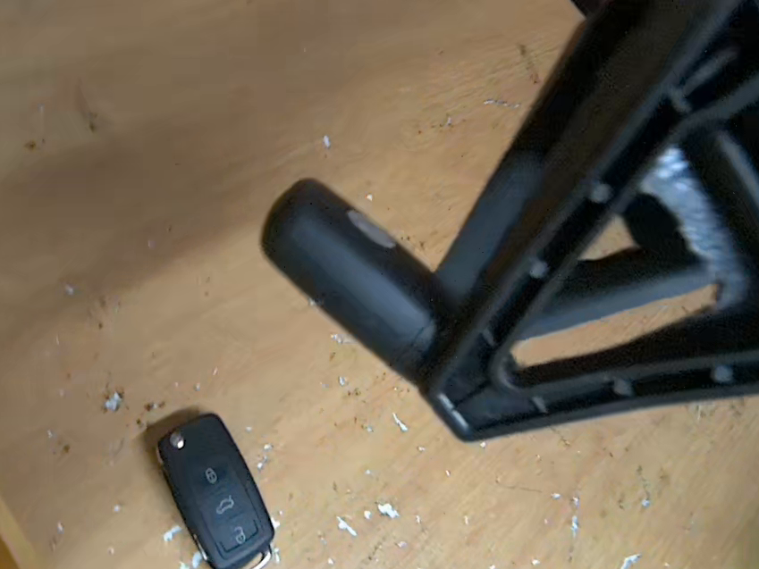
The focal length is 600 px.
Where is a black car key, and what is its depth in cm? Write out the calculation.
Position in the image: (216, 493)
Endpoints: (182, 516), (254, 482)
Size in pixels = sqrt((254 - 182)^2 + (516 - 482)^2) = 80 px
Real size ≈ 3.3 cm
Distance = focal length * real size / size in pixels = 600 * 3.3 / 80 = 24.8 cm
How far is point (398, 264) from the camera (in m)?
0.11
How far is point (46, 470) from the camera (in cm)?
25.6
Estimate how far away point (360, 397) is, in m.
0.33
